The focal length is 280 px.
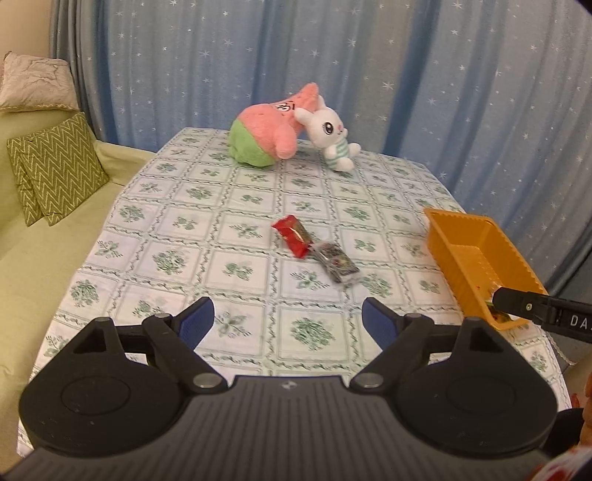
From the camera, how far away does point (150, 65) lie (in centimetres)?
86.3

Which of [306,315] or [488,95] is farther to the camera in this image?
[488,95]

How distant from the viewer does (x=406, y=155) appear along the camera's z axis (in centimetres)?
87.2

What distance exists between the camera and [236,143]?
57.0cm

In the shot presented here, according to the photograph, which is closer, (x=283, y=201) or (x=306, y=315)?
(x=306, y=315)

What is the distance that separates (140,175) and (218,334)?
15.48 inches

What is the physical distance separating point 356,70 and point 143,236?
0.76 m

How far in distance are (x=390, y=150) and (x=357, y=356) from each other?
0.78 m

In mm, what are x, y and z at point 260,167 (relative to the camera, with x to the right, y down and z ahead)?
(-62, -148, 602)

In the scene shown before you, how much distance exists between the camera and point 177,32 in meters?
0.75

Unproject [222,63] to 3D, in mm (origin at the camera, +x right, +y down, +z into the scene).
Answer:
(-228, -585, 803)

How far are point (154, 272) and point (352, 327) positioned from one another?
269 millimetres

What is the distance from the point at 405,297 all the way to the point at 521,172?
31.58 inches

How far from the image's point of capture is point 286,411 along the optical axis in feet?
0.17

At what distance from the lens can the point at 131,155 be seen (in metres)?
0.99

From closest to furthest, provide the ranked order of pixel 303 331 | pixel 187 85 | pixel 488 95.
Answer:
pixel 303 331, pixel 488 95, pixel 187 85

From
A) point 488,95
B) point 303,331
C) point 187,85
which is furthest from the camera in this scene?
point 187,85

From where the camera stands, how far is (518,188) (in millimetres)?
737

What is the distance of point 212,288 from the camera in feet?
1.12

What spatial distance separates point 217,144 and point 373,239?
1.518 feet

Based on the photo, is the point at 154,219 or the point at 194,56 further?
the point at 194,56

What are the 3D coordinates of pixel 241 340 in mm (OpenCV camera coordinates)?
(-53, 119, 292)

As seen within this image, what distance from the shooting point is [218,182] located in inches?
20.83
